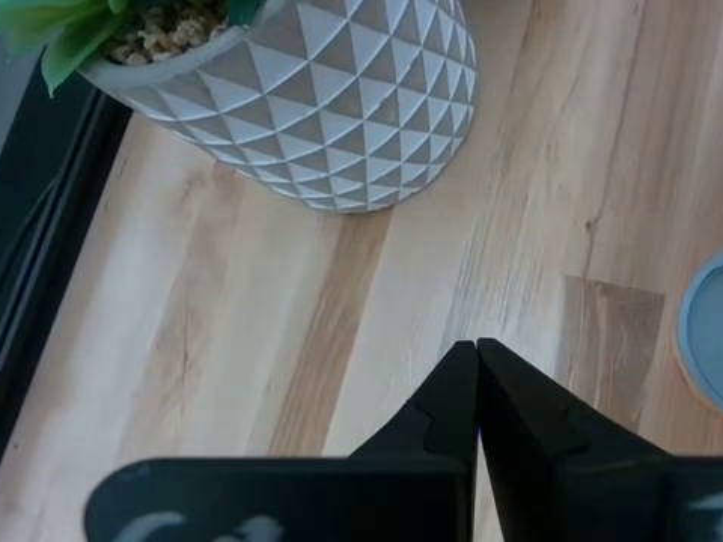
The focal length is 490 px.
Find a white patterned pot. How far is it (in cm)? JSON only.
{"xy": [321, 97], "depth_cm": 16.2}
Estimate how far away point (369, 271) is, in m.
0.250
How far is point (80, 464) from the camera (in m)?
0.294
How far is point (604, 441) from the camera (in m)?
0.062
